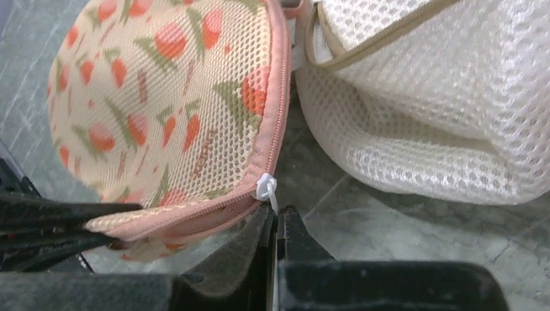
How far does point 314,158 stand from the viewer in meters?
0.214

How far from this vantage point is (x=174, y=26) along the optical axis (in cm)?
22.2

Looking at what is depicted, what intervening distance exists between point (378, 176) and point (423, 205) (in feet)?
0.105

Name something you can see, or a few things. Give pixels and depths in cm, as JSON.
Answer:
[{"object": "round bag", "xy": [452, 93], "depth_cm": 13.1}]

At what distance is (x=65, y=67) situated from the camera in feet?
0.961

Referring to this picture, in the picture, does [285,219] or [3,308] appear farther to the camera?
[285,219]

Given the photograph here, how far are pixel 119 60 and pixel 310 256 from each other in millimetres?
219

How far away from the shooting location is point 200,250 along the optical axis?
0.259 meters

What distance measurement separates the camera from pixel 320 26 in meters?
0.184

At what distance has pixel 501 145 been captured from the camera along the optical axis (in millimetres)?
117

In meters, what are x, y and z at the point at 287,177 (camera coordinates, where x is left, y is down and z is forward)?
(-0.008, 0.014, 0.224)

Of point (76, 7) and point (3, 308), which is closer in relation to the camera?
point (3, 308)

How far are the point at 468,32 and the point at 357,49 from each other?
38 mm

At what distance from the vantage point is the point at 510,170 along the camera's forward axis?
0.124 metres

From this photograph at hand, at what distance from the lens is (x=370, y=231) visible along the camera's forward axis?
18.7 centimetres

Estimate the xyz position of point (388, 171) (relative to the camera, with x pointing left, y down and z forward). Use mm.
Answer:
(-50, 7, 158)

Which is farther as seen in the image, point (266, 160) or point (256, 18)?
point (256, 18)

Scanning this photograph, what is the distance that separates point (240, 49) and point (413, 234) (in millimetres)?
121
